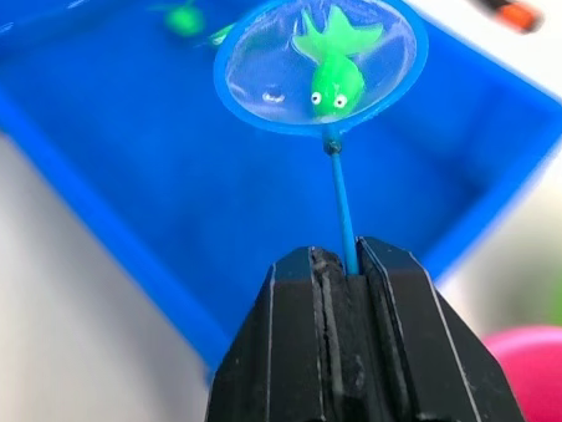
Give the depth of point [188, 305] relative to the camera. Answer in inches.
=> 6.4 inches
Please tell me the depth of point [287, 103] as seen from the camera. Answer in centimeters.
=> 17.6 centimeters
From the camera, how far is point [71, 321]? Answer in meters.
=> 0.240 meters
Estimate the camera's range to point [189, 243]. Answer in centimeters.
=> 24.3 centimeters
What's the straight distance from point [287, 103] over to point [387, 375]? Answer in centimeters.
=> 13.0 centimeters
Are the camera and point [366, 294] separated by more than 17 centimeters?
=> no
